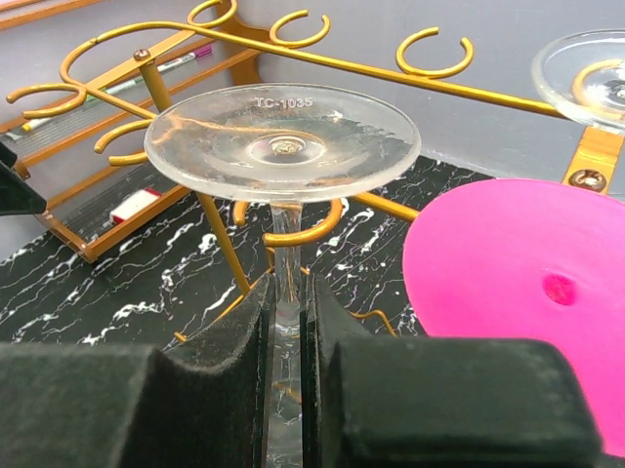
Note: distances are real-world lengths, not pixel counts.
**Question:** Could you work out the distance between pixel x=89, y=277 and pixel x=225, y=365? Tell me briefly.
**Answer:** Straight line: 0.580 m.

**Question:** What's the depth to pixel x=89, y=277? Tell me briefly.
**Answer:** Around 0.546 m.

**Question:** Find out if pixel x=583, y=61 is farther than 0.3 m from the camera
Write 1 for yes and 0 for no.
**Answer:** 0

